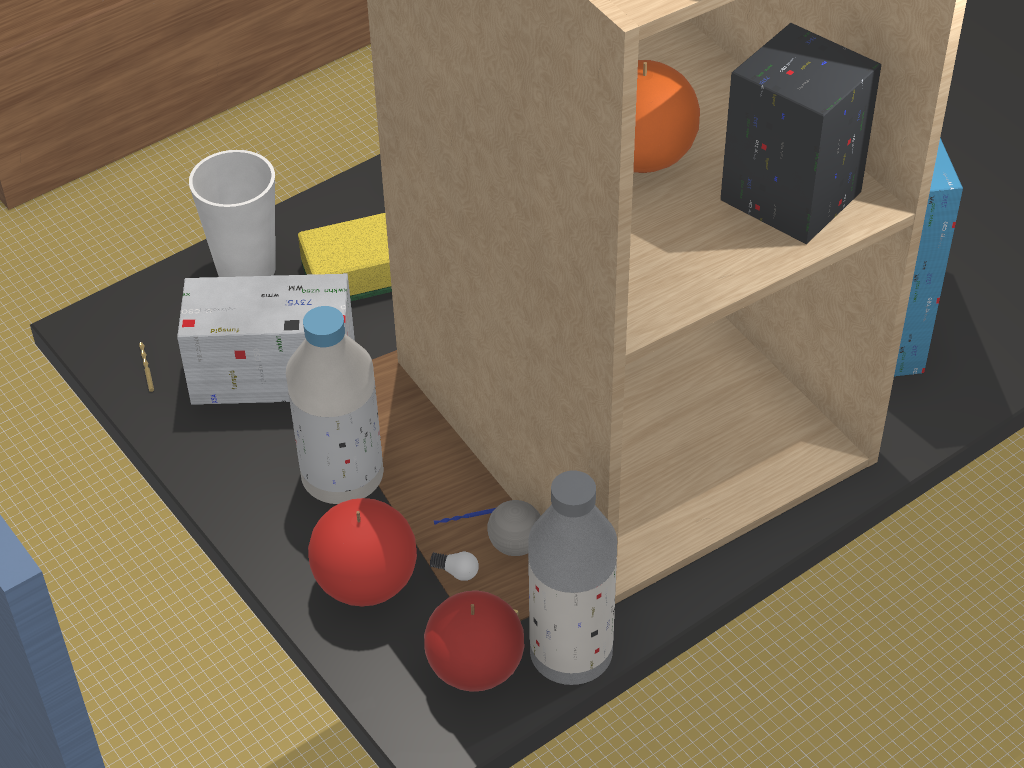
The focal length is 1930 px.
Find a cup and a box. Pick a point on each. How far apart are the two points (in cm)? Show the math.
Cup: at (239, 224), depth ≈ 161.6 cm
Box: at (798, 131), depth ≈ 125.4 cm
Offset in the image plane ≈ 41.6 cm
Depth offset = 161.6 - 125.4 = 36.2 cm
Distance = sqrt(offset in the image plane^2 + depth offset^2) = sqrt(41.6^2 + 36.2^2) = 55.1 cm
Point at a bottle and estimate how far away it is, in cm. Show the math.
Pixel: (334, 411)
Edge pixels: (291, 410), (376, 398)
Size in pixels = sqrt((376 - 291)^2 + (410 - 398)^2) = 86 px
Real size ≈ 6.5 cm
Depth = focal length * real size / size in pixels = 1930 * 6.5 / 86 = 145.9 cm
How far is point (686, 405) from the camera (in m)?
1.569
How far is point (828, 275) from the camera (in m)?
1.466
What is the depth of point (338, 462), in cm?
148.0
